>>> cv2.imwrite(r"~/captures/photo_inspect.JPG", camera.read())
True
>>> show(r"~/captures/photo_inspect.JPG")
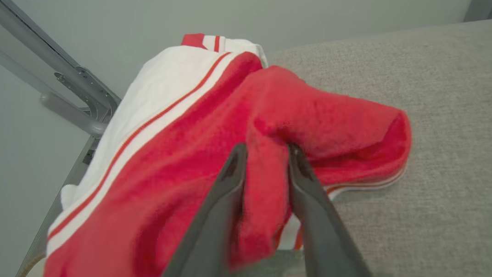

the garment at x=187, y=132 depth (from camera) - 13.3cm.
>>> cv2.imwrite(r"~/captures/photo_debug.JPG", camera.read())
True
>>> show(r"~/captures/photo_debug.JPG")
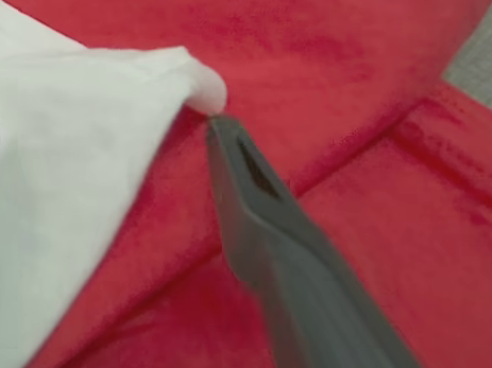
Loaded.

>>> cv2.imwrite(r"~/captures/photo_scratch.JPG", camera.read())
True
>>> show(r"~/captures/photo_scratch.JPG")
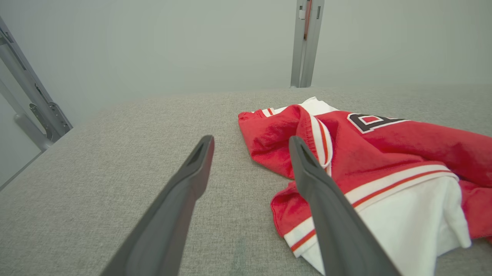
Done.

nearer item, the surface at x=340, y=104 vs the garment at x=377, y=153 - The garment at x=377, y=153.
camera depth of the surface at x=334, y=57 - 64.7cm.
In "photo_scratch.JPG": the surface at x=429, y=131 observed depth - 17.1cm.
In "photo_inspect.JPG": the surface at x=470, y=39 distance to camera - 15.3cm.
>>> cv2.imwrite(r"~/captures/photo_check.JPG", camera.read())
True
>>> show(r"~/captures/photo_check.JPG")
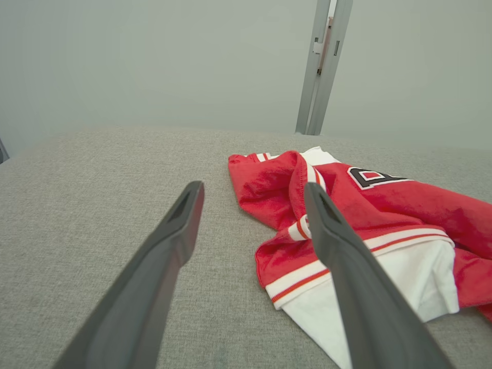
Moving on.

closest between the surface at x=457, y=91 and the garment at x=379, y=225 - The garment at x=379, y=225.
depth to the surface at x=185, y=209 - 8.9cm.
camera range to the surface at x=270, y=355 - 16.6cm.
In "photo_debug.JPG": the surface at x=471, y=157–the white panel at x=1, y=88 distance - 10.5cm.
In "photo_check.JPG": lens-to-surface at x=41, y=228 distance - 23.6cm.
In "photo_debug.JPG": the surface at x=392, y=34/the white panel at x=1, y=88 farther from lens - The surface at x=392, y=34.
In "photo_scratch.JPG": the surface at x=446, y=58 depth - 64.6cm.
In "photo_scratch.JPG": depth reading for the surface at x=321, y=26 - 59.3cm.
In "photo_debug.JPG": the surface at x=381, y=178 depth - 12.9cm.
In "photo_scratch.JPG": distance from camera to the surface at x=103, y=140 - 28.7cm.
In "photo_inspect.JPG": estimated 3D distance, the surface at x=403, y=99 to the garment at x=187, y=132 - 14.0cm.
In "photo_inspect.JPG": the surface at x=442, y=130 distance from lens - 12.0cm.
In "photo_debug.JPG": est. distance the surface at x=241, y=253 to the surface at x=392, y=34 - 7.0cm.
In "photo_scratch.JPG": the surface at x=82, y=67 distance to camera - 66.4cm.
